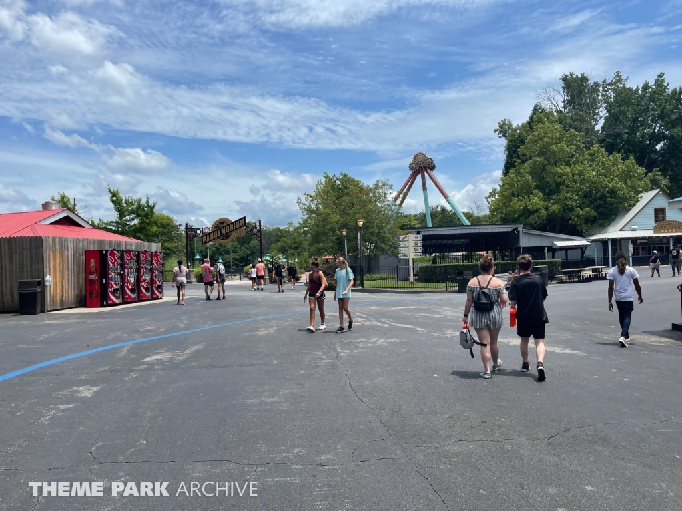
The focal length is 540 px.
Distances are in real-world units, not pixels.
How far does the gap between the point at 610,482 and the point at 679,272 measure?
32.7 meters

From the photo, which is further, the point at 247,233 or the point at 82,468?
the point at 247,233

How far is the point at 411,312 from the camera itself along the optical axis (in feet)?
53.9

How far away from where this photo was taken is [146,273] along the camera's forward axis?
76.3ft

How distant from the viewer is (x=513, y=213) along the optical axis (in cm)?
4866

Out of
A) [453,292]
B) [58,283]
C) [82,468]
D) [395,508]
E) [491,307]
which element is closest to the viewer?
[395,508]

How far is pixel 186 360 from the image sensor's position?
355 inches

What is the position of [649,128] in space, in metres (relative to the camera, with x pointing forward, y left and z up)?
(62.16, -35.82, 14.72)

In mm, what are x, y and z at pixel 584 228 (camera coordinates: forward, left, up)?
(46750, -21243, 2354)

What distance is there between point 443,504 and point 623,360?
20.2 feet

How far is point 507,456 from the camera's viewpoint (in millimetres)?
4543

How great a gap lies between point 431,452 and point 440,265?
28.8m

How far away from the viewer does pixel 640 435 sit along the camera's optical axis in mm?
5000

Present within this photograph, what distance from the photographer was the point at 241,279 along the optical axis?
2235 inches

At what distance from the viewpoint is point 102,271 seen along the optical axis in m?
20.2

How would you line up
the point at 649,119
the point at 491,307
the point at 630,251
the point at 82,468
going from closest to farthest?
the point at 82,468 → the point at 491,307 → the point at 630,251 → the point at 649,119

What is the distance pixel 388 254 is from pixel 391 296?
60.4ft

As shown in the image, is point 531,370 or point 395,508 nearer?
point 395,508

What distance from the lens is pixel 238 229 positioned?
46500 mm

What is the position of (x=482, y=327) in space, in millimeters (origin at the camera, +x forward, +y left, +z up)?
(7301, -1929, -976)

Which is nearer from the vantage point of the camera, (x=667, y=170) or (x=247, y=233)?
(x=247, y=233)

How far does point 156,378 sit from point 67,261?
13909mm

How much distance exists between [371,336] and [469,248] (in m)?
40.1
